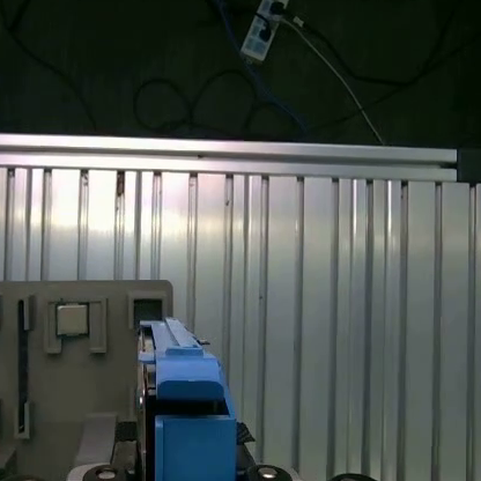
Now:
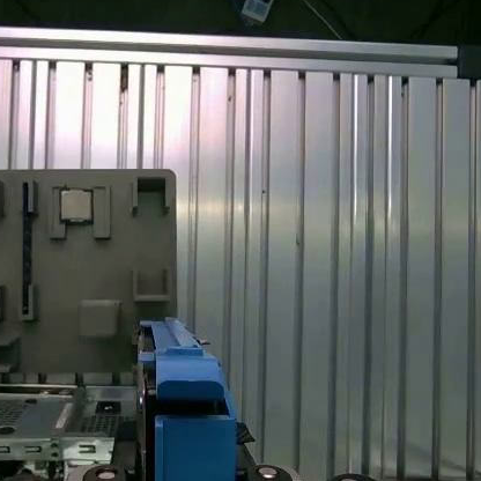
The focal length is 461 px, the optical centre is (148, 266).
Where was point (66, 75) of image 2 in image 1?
[62, 183]
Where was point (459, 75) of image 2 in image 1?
[458, 179]
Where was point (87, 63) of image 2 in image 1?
[83, 169]
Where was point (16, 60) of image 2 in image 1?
[11, 168]
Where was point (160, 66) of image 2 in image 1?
[156, 172]
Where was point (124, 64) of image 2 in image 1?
[120, 170]
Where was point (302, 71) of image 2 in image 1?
[300, 175]
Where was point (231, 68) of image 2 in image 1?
[229, 174]
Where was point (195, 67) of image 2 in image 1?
[193, 173]
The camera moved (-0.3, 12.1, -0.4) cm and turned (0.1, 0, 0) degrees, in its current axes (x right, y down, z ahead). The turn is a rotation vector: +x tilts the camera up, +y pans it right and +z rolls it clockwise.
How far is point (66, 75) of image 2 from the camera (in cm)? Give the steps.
Same point in image 1: (62, 183)
Lens distortion: small
Without the rotation = (62, 183) rotated by (-0.1, 0, 0) degrees = (62, 184)
Disparity in y = 184 − 75 = 109 px
Pixels from centre = 184 − 266 = -82 px
Depth = (focal length × move down − pixels from centre × move ahead) ÷ disparity = (461 × 12.1 − (-82) × (-0.4)) ÷ 109 = (5578.1 − 32.8) ÷ 109 = 5545.3 ÷ 109 = 50.9 cm
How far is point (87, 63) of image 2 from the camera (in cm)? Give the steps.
Same point in image 1: (83, 169)
Lens distortion: small
Without the rotation = (83, 169) rotated by (-0.1, 0, 0) degrees = (83, 170)
Disparity in y = 170 − 63 = 107 px
Pixels from centre = 170 − 266 = -96 px
Depth = (focal length × move down − pixels from centre × move ahead) ÷ disparity = (461 × 12.1 − (-96) × (-0.4)) ÷ 107 = (5578.1 − 38.4) ÷ 107 = 5539.7 ÷ 107 = 51.8 cm
